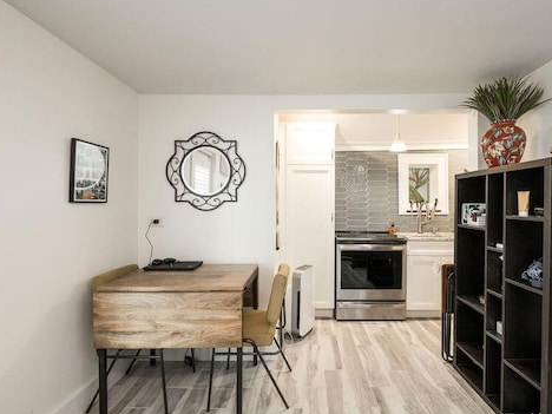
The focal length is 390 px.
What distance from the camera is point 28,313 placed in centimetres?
224

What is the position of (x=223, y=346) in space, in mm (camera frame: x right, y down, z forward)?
(-335, 907, 2583)

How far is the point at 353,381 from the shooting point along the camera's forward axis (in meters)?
3.04

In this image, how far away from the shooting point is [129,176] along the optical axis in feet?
11.4

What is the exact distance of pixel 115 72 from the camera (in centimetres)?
308

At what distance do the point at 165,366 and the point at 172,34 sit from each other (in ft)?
8.84

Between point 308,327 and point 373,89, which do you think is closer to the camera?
point 373,89

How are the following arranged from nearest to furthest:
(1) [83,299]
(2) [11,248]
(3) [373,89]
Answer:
1. (2) [11,248]
2. (1) [83,299]
3. (3) [373,89]

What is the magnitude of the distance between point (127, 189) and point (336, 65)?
2034mm

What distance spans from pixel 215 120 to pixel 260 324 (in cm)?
188

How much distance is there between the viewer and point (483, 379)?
8.84 ft

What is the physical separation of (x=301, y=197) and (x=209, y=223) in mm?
1389

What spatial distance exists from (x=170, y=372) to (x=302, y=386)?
1165mm

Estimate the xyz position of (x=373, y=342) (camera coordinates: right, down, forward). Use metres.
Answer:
(0.99, 1.37, 3.87)

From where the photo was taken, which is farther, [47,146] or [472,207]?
[472,207]

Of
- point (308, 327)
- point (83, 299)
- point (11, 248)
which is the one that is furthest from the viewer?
point (308, 327)

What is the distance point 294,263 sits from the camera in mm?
4663

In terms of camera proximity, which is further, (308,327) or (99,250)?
(308,327)

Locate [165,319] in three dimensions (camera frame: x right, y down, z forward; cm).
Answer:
(-69, 71, 254)

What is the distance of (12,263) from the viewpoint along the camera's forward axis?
2128mm

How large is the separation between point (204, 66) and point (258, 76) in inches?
16.4

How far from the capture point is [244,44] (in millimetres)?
2426

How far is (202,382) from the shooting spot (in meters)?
3.15
